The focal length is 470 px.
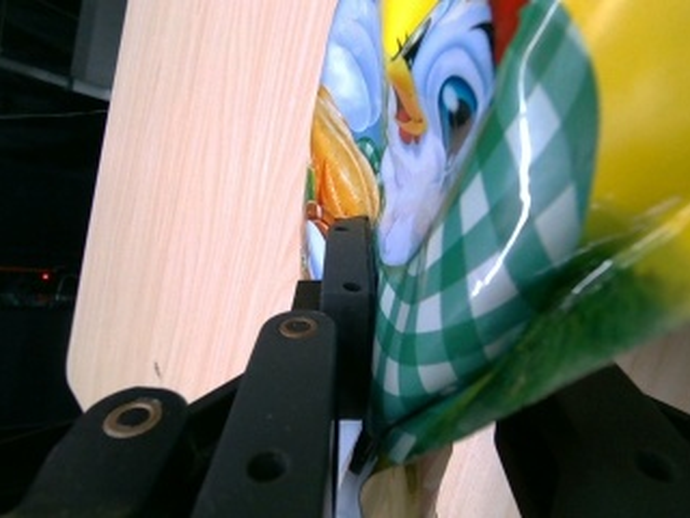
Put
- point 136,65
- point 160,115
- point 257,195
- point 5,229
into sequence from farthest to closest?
point 5,229 → point 136,65 → point 160,115 → point 257,195

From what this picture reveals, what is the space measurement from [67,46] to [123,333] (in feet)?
5.103

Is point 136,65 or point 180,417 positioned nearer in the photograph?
point 180,417

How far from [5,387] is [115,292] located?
1.245m

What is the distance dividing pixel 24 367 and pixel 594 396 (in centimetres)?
169.4

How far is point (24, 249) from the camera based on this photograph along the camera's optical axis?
1.720 metres

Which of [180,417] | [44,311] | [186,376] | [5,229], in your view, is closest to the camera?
[180,417]

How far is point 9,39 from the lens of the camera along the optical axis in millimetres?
1473

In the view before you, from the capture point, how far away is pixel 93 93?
5.132 feet

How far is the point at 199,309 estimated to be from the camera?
0.324 meters

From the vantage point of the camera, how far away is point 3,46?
143.8 cm

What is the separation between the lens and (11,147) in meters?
1.685

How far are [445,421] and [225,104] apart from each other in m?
0.302

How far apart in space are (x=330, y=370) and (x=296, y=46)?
24.4 cm

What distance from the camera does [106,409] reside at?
64mm

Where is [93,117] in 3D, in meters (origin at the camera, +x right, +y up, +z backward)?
(-0.945, 0.533, -1.803)

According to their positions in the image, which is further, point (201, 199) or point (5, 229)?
point (5, 229)

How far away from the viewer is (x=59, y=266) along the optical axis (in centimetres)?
182.9

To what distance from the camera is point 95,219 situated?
19.43 inches

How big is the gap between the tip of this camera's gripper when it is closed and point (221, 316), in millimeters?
217

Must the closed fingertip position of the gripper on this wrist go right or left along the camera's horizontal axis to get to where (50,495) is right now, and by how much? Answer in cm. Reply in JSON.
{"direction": "left", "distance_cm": 4.7}

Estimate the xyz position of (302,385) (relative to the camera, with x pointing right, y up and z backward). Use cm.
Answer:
(-0.6, -1.7, -6.5)

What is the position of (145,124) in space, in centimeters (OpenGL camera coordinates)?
(-17.5, 11.8, -41.9)

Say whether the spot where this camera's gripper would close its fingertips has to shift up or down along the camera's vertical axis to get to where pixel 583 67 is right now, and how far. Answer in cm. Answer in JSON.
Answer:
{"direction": "up", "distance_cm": 2.0}

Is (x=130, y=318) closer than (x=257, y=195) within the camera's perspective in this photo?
No

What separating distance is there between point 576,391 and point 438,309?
0.022m

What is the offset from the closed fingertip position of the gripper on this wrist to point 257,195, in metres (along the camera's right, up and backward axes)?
(-0.067, 0.040, -0.174)
